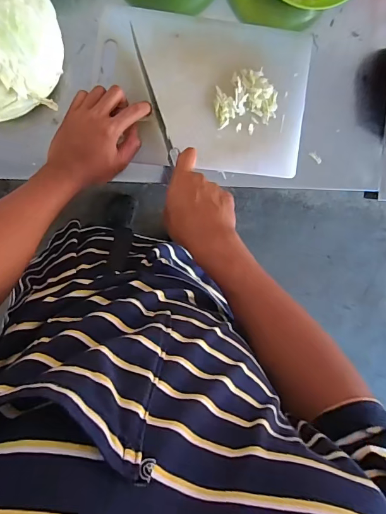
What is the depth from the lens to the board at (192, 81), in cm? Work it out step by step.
Opposite edges: (94, 82), (303, 111)
Real size across the line of sight ≈ 29.7 cm
Apparent size = √((303 - 94)² + (111 - 82)²) = 211 px
Focal length ≈ 380 px
Depth = focal length × real size / apparent size = 380 × 29.7 / 211 = 53.5 cm
